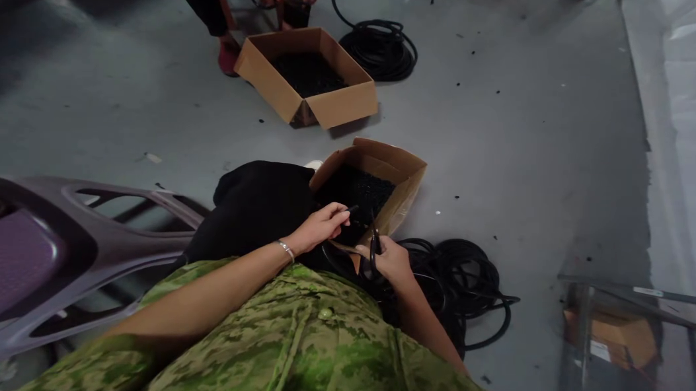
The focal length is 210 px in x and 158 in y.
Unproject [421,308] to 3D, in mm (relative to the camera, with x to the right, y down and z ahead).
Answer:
(118, 239, 337)

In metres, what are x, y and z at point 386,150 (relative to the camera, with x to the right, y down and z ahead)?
(0.126, -0.192, 0.660)

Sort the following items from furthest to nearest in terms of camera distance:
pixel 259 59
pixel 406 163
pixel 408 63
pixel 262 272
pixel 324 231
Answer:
pixel 408 63 > pixel 259 59 > pixel 406 163 > pixel 324 231 > pixel 262 272

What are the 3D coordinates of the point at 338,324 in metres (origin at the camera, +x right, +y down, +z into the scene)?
(-0.008, 0.146, 0.186)

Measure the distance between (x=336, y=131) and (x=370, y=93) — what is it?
0.253 m

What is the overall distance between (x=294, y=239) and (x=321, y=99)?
29.00 inches

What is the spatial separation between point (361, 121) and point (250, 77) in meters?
0.519

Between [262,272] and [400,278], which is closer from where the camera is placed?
[262,272]

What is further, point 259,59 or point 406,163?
point 259,59

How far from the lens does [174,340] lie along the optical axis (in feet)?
0.761

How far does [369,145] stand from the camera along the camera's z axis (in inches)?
26.15

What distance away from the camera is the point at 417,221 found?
98.7 cm

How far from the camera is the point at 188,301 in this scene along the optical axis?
9.79 inches

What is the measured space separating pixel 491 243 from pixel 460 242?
23.1 cm

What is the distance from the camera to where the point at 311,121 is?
3.127ft

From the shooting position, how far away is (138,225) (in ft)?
2.496

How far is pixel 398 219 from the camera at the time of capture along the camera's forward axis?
56.3 cm

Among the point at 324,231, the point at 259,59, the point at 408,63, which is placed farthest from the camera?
the point at 408,63

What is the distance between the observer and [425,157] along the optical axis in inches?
41.87

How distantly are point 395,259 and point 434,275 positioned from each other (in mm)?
435

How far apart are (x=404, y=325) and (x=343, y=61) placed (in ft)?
3.965

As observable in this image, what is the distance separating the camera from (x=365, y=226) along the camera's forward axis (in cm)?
86.2
